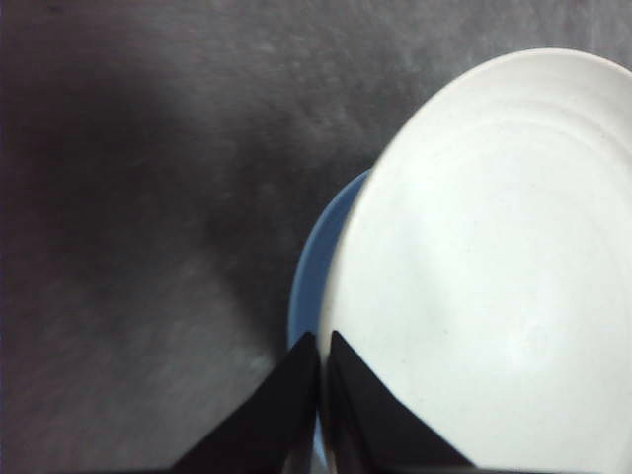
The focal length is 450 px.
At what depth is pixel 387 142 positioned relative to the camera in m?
0.286

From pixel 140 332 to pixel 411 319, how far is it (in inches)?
5.02

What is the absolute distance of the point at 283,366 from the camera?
0.102 meters

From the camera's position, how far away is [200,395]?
0.208m

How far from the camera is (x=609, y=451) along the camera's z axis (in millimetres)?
173

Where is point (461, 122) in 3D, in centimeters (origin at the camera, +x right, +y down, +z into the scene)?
(4.4, -3.6, 14.2)

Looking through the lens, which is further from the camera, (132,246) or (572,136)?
(132,246)

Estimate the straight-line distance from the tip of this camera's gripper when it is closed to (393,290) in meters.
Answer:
0.028

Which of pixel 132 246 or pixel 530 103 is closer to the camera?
pixel 530 103

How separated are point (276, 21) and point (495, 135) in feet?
0.565

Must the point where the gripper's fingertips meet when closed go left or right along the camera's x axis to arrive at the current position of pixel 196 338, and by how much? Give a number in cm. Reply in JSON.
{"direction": "left", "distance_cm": 6.1}

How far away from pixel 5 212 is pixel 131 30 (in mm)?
110

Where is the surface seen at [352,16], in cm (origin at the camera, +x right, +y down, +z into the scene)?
(1.9, -14.5, 29.5)

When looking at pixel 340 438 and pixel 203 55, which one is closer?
pixel 340 438

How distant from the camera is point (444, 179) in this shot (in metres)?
0.146

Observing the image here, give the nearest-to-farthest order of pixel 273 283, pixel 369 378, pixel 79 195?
pixel 369 378, pixel 79 195, pixel 273 283

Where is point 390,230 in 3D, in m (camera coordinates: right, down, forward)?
(0.020, -0.002, 0.136)

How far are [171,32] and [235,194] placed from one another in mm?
93

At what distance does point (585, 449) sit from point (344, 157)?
7.26 inches

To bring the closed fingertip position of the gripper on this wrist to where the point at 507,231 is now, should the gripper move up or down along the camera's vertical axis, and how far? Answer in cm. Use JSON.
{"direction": "up", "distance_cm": 3.2}

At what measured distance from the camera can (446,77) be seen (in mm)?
319

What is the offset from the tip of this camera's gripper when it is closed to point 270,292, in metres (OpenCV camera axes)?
(-0.029, -0.001, 0.110)

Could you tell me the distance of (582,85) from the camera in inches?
6.36

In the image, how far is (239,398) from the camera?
216mm

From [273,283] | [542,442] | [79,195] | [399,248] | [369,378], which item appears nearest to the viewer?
[369,378]

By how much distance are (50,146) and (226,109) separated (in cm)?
8.6

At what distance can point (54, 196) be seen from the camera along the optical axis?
20.0 centimetres
